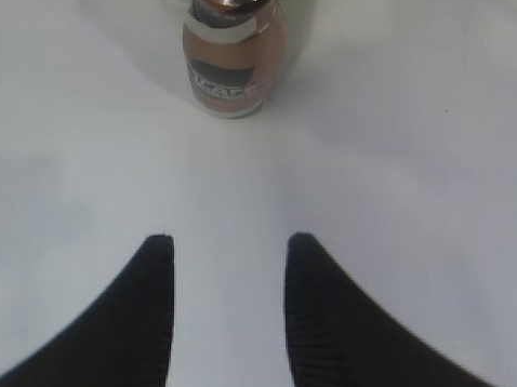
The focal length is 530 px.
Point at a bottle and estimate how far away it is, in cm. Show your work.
Location: (234, 34)
Endpoints: (189, 7), (279, 7)
Size in pixels = 279 - 189 = 90 px
Real size: about 4.2 cm
Distance = focal length * real size / size in pixels = 530 * 4.2 / 90 = 24.7 cm
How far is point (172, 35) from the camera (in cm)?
37.5
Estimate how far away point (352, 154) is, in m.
0.350
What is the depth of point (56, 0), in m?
0.383
